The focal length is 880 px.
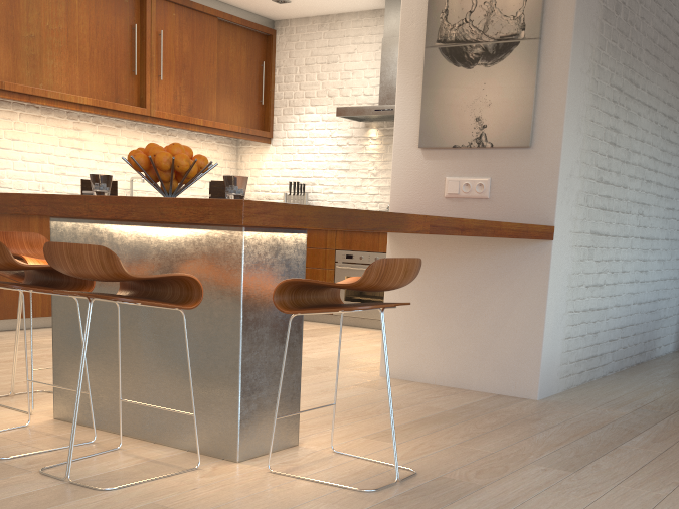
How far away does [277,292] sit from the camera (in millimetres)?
2990

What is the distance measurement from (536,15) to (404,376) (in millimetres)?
2027

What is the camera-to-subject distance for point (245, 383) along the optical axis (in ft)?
10.2

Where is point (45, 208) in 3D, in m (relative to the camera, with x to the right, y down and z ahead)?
(-0.99, -0.15, 3.04)

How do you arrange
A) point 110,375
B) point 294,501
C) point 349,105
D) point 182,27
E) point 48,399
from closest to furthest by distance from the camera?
point 294,501
point 110,375
point 48,399
point 182,27
point 349,105

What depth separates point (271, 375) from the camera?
324cm

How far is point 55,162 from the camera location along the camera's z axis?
7471 millimetres

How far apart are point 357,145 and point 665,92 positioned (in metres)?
3.15

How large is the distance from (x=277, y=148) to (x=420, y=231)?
5800 millimetres

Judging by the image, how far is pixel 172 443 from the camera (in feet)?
10.8

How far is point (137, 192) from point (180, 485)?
5.74 metres

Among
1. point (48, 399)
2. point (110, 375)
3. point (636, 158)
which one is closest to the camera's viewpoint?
point (110, 375)

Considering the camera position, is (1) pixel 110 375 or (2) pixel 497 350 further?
(2) pixel 497 350

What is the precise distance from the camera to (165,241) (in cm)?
329

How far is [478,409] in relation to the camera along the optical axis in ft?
14.2

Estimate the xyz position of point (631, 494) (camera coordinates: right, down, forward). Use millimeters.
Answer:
(1009, 820, 2936)

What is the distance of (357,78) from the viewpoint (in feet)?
28.1

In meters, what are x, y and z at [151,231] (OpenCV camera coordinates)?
(-0.70, -0.08, 3.32)

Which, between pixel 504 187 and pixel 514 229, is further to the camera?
pixel 504 187

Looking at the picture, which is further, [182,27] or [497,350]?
[182,27]

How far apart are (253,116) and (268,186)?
690 mm

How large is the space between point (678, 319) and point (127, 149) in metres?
4.96

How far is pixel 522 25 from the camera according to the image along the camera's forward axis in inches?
186
